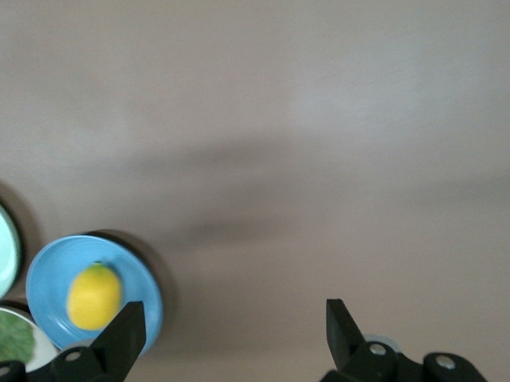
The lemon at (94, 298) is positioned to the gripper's left.
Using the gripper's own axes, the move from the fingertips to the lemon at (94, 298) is 18.9 cm to the left, 9.7 cm down and 20.9 cm forward.
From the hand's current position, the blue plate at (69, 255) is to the left.
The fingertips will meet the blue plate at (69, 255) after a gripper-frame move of 24.7 cm to the left, 5.8 cm down and 25.8 cm forward.
